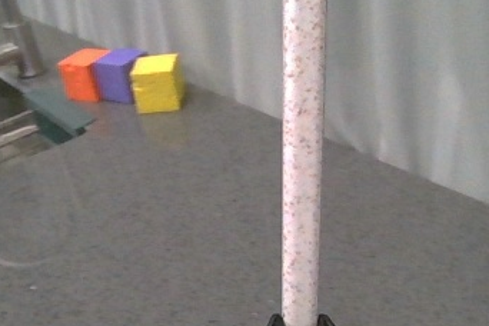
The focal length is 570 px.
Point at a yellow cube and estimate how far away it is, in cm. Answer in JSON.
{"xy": [156, 76], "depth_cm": 80.4}
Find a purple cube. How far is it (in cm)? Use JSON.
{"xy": [112, 69], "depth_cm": 85.3}
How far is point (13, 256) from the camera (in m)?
0.58
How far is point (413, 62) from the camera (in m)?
0.55
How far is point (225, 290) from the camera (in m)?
0.50
